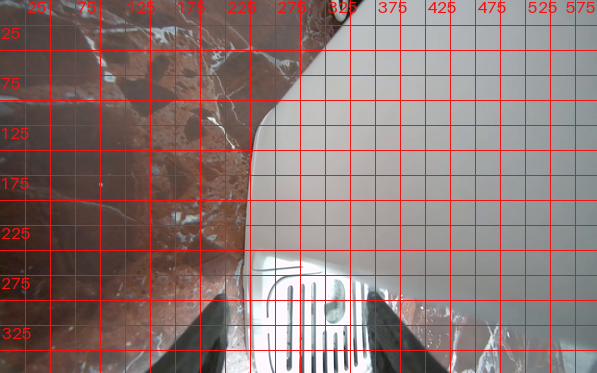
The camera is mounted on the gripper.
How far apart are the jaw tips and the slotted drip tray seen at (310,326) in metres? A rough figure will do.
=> 0.07 m.
